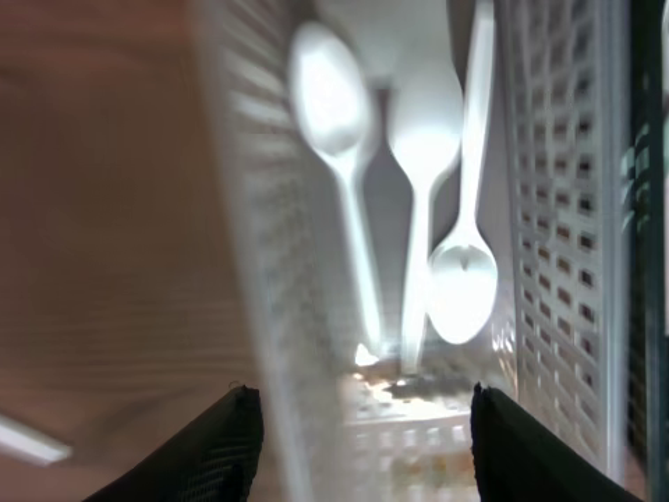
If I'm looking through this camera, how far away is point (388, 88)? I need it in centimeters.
Close to 23.0 cm.

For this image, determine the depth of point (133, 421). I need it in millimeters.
287 mm, roughly.

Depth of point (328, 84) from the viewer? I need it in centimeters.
Close to 23.2 cm.

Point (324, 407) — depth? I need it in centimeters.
Point (324, 407) sits about 27.3 cm away.

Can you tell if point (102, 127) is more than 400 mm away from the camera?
No.

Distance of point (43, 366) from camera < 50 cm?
Yes.

